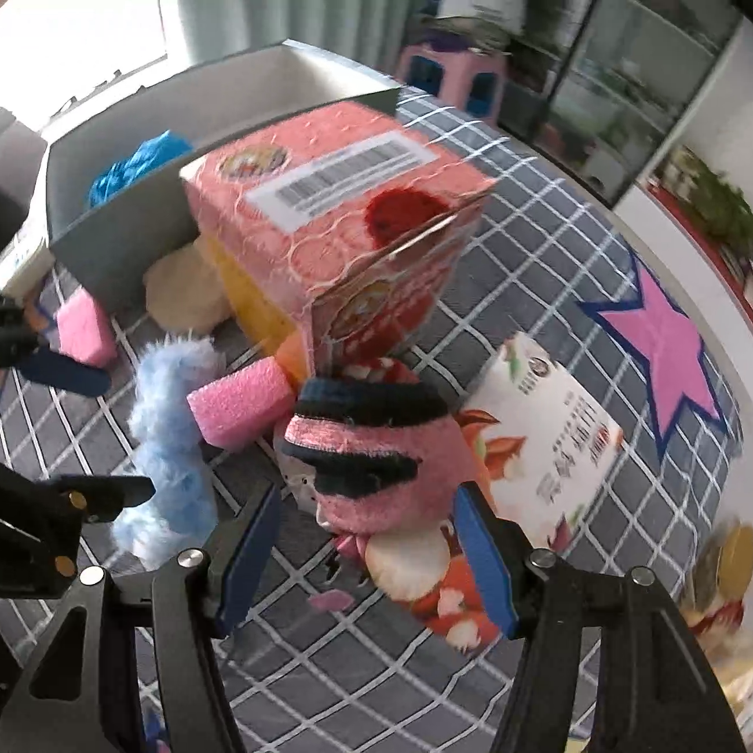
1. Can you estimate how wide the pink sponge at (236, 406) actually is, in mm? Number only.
32
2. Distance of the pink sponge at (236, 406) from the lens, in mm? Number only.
150
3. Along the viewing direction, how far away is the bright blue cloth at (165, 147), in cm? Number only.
19.0
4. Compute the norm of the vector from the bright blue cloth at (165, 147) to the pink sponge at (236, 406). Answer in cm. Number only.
22.0
